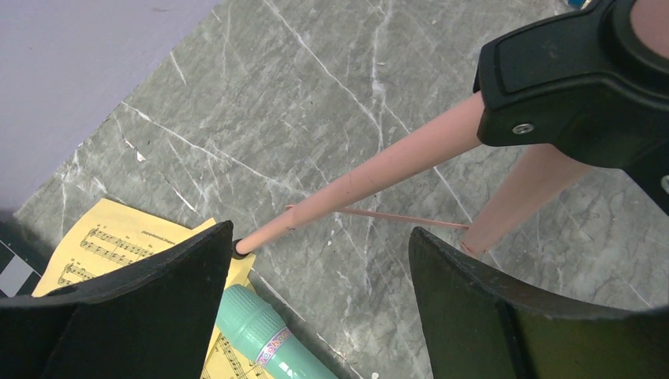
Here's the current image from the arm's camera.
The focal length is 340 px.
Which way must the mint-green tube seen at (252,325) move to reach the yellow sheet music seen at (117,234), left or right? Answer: left
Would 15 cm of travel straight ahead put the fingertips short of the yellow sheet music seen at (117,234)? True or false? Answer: false
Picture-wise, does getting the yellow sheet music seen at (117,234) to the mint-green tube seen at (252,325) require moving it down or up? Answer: down
